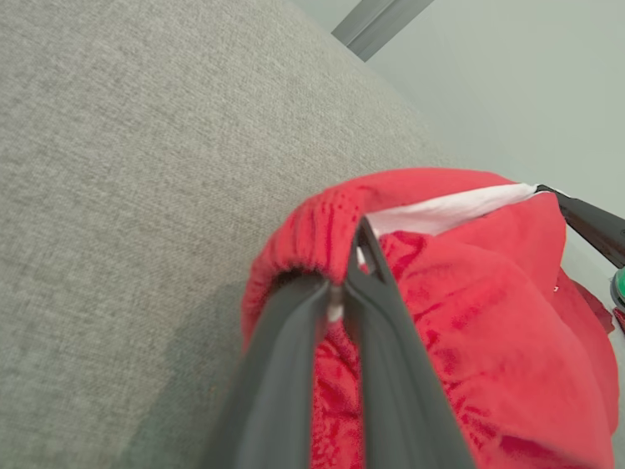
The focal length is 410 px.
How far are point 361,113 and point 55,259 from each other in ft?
0.63

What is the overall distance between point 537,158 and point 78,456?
853mm

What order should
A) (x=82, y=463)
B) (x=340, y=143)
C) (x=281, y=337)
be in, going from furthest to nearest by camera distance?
1. (x=340, y=143)
2. (x=82, y=463)
3. (x=281, y=337)

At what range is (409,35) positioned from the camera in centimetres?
58.5

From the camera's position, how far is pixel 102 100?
128 millimetres

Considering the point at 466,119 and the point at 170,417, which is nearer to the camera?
the point at 170,417

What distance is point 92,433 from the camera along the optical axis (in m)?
0.09

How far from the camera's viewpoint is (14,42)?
11.7 centimetres

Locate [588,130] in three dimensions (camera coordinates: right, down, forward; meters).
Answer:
(0.502, -0.188, 0.701)

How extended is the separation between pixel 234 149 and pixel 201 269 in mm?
54

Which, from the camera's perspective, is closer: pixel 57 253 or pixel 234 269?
pixel 57 253

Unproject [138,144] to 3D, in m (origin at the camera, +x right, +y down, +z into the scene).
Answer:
(-0.056, -0.029, 0.130)

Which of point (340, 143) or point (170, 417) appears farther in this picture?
point (340, 143)

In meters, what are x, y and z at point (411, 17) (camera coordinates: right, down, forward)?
(0.146, -0.319, 0.562)

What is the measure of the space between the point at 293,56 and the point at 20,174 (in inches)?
6.32

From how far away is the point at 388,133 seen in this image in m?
0.26

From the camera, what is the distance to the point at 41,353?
0.305 ft

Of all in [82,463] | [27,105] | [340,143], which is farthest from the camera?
[340,143]

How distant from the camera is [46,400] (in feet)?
0.30

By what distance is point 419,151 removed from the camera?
279 millimetres

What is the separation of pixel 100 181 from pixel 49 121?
0.074ft

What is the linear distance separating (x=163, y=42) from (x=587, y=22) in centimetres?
65.0

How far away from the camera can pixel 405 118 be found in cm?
30.2
